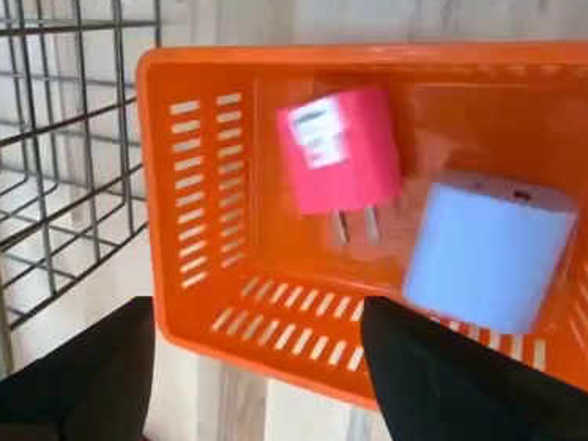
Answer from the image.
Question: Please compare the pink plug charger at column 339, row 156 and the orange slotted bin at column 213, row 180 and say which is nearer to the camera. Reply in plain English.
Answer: The nearer one is the pink plug charger.

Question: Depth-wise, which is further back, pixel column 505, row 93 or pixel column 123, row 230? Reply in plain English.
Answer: I think pixel column 123, row 230.

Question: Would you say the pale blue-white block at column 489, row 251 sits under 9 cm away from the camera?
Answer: no

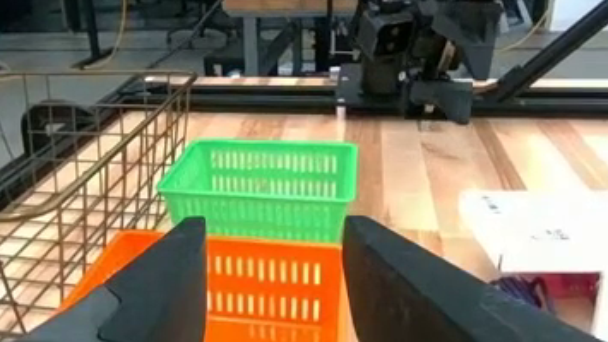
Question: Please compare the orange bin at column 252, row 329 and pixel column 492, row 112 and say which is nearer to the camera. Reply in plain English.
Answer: The nearer one is the orange bin at column 252, row 329.

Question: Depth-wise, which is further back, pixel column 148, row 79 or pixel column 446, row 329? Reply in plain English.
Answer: I think pixel column 148, row 79.

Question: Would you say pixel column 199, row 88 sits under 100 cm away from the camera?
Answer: yes

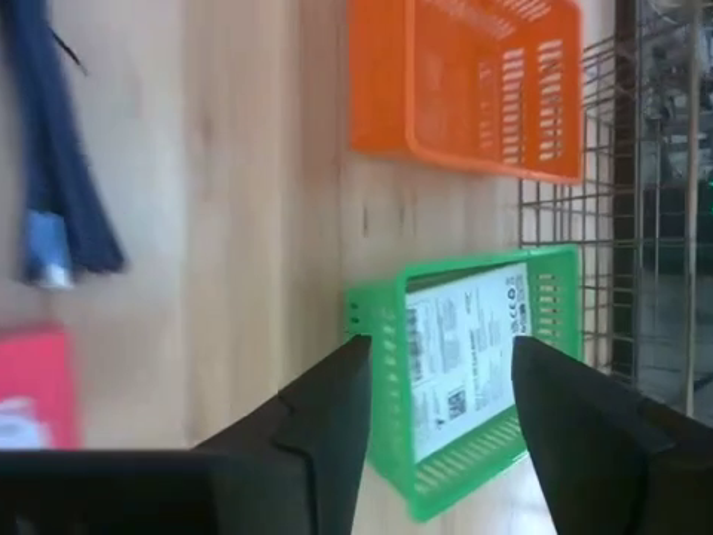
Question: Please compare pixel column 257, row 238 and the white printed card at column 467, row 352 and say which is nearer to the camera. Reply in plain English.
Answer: The nearer one is pixel column 257, row 238.

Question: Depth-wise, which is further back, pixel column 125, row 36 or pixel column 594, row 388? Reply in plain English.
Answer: I think pixel column 125, row 36.

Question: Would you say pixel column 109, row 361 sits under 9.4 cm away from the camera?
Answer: no

